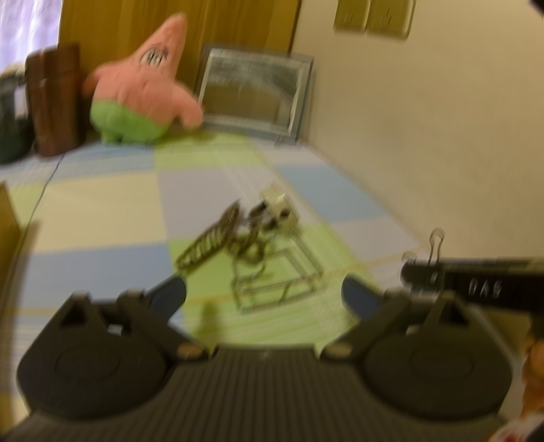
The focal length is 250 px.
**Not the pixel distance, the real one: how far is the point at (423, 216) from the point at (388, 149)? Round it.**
roughly 4 inches

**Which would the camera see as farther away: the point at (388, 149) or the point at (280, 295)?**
the point at (388, 149)

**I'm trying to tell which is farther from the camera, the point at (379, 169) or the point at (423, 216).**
the point at (379, 169)

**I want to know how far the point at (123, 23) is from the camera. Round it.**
roughly 12 inches

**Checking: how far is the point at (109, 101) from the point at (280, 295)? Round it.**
roughly 14 inches

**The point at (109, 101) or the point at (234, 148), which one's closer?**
the point at (109, 101)

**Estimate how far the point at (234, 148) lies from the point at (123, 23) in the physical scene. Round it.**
roughly 13 inches

